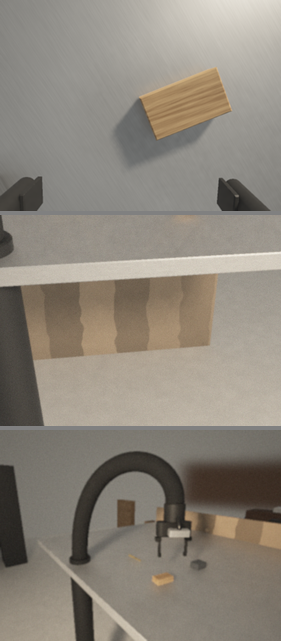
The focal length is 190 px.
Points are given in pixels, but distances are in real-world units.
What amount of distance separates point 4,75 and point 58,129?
6.6cm

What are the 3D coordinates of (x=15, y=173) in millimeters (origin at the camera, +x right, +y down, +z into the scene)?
(-116, 63, 173)

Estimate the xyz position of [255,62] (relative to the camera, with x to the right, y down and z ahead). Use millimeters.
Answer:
(103, -38, 167)

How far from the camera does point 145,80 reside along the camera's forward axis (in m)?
0.167

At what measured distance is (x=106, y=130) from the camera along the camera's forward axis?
17.1 centimetres

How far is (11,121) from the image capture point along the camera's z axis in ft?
0.553

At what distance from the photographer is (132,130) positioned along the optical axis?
171 mm

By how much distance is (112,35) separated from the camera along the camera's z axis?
163 millimetres

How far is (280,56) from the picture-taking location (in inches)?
6.58

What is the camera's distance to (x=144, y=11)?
0.531 ft

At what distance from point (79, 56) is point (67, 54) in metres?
0.011

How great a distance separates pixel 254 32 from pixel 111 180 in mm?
185

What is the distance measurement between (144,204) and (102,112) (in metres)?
0.096

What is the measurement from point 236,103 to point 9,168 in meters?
0.217

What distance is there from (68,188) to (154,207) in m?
0.083

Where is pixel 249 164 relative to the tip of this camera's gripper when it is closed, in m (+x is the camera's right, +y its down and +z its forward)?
(0.107, 0.013, 0.083)

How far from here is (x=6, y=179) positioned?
0.173m

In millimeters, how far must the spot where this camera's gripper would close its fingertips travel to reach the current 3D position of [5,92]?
147

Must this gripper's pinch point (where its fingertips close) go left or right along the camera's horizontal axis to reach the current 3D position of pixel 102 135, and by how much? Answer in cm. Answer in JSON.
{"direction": "left", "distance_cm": 3.1}

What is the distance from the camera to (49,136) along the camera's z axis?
0.170 m

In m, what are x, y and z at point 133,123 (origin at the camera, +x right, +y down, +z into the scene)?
(-0.007, 0.016, 0.170)
